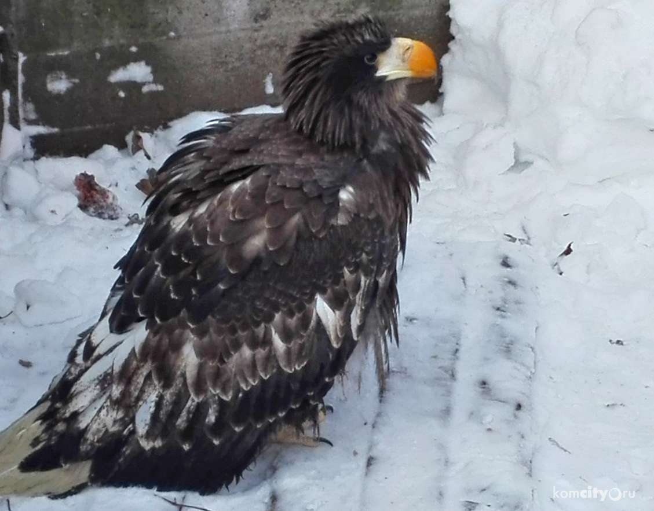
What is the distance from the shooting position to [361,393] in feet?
14.4

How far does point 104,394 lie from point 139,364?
18cm

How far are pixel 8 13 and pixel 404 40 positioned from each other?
2.53m

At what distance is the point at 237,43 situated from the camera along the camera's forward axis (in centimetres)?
576

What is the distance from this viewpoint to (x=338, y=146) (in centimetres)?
393

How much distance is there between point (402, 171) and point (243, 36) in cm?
209

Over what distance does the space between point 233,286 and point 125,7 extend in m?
2.53

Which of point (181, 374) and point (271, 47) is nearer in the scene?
point (181, 374)

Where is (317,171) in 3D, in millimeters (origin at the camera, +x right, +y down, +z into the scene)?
(-35, -318, 3816)

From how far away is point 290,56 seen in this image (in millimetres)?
4039

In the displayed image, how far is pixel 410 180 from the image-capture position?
160 inches

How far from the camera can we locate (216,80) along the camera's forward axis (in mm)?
5844

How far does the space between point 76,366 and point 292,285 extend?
0.89 m

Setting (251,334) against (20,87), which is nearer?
(251,334)

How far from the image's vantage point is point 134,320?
3697mm

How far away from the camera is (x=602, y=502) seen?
12.8ft

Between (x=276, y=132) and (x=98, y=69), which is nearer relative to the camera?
(x=276, y=132)

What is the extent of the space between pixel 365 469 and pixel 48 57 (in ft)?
9.99

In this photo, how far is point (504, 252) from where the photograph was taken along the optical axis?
511cm

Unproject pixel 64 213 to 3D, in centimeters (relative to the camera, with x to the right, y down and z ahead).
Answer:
(-139, -22, 537)

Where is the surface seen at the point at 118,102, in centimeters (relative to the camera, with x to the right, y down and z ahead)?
(-120, -88, 582)
